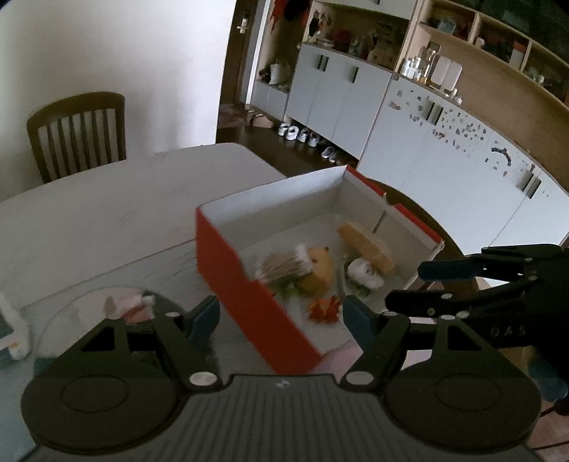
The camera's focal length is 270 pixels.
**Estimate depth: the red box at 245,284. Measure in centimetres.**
25.7 centimetres

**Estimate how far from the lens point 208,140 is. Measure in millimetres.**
1356 millimetres

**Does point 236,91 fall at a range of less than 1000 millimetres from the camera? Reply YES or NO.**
NO

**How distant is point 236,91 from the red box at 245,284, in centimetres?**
321.3 centimetres

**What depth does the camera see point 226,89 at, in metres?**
2.768 metres

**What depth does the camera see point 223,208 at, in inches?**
12.6 inches

